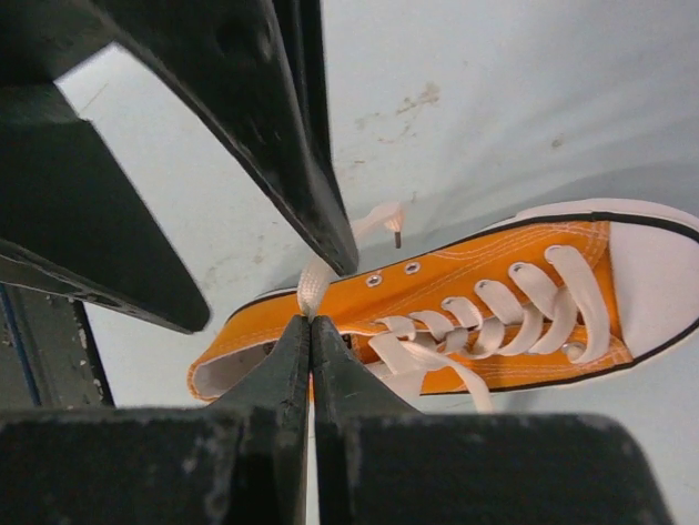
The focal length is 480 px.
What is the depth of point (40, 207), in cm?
10.6
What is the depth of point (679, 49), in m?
0.226
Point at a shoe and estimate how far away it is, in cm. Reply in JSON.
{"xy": [565, 294], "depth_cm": 20.5}
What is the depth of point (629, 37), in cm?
23.2
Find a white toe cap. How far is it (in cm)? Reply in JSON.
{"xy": [666, 280], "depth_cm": 20.0}
